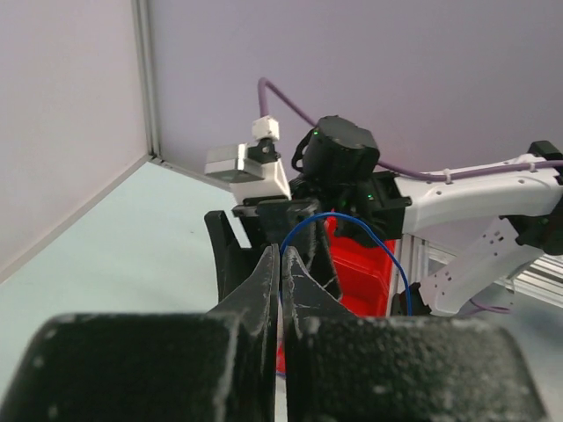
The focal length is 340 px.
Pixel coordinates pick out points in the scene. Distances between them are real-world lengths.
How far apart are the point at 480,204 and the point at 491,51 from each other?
379 mm

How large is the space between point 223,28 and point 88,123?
358 millimetres

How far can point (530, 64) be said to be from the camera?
60.7 centimetres

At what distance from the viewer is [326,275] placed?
31.4cm

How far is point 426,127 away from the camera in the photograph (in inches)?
28.90

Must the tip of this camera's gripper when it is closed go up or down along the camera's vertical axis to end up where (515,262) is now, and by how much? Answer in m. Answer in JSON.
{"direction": "down", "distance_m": 0.051}

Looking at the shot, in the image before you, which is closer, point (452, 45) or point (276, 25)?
point (452, 45)

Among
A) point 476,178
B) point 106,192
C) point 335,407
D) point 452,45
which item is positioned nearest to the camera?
point 335,407

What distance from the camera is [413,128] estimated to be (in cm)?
74.4

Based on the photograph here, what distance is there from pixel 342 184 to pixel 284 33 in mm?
491

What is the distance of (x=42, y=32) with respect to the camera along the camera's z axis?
0.569 meters

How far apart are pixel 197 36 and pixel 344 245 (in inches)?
23.18

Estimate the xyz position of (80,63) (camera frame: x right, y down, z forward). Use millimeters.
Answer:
(-397, -292, 662)

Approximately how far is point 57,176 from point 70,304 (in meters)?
0.267

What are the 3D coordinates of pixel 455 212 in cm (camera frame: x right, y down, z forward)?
(20.2, -0.2, 40.5)

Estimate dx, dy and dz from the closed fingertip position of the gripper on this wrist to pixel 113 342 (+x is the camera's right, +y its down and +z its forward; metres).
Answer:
(-0.015, -0.005, -0.116)

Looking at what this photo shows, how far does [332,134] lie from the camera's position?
0.334 m

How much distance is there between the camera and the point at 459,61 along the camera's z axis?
638 millimetres

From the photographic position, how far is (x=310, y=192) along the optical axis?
0.369 metres

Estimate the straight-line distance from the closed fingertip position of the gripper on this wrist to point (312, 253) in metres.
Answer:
0.156

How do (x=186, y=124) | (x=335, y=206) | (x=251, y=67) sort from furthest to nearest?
(x=186, y=124), (x=251, y=67), (x=335, y=206)

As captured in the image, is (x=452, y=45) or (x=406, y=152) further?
(x=406, y=152)

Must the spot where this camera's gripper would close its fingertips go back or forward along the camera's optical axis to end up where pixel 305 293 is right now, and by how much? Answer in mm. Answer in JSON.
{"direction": "back", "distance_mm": 56}

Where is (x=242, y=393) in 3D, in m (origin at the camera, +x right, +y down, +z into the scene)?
(-0.006, 0.024, 0.046)

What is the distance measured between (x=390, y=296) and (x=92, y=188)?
2.434ft

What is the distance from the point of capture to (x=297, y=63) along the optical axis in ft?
2.419
